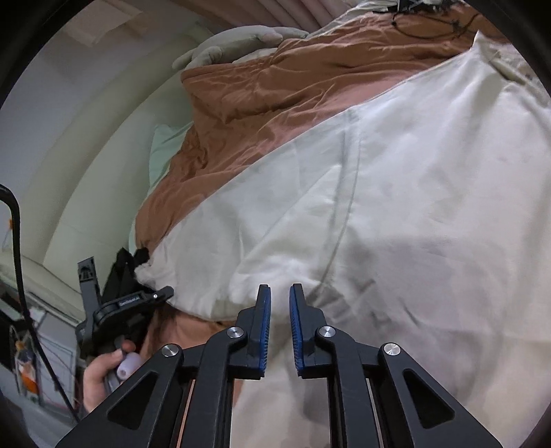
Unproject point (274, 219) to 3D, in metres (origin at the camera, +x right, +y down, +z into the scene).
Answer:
(-0.003, -0.018, 0.221)

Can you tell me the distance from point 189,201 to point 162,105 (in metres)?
0.72

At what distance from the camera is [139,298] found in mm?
223

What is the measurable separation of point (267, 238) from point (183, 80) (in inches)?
28.58

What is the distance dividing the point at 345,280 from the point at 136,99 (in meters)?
1.20

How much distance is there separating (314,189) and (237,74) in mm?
570

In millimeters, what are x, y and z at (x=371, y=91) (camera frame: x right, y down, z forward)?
(139, -216, 238)

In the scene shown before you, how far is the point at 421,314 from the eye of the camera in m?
0.09

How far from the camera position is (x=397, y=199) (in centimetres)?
13.4

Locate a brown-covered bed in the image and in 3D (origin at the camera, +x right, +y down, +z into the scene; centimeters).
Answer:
(262,103), at (-3.7, -31.4, 43.2)

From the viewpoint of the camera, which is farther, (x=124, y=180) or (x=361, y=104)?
(x=124, y=180)

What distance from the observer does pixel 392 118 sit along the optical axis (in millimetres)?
175

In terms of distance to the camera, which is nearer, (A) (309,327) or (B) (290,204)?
(A) (309,327)

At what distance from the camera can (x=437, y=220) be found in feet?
0.35

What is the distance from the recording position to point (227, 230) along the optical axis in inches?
10.87

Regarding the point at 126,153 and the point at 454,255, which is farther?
the point at 126,153

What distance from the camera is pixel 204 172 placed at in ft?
1.72

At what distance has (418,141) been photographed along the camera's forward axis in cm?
14.1
